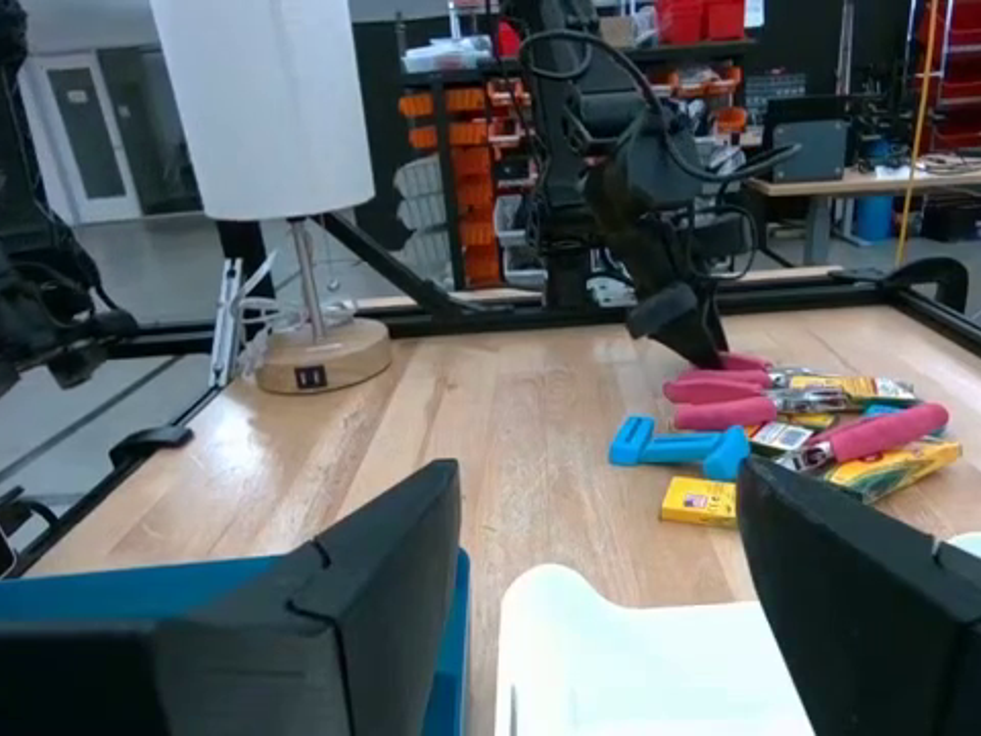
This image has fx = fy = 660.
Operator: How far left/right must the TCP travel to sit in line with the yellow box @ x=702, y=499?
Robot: right by 9.1 centimeters
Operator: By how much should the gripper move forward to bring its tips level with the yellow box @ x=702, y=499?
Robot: 25.4 centimeters
